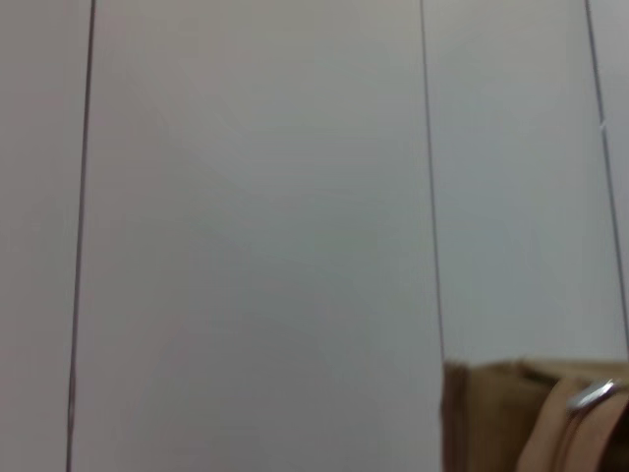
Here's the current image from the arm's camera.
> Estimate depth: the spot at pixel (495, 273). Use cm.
I'd say 79.3 cm.
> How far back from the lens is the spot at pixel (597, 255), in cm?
The camera is 94.9 cm from the spot at pixel (597, 255).
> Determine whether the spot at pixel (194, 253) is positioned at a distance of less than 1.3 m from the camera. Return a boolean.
true
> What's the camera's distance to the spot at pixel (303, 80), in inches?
Roughly 25.4 in from the viewpoint.
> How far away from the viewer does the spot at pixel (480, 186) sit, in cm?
That's 80.0 cm.
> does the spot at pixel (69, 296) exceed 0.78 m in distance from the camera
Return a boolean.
false
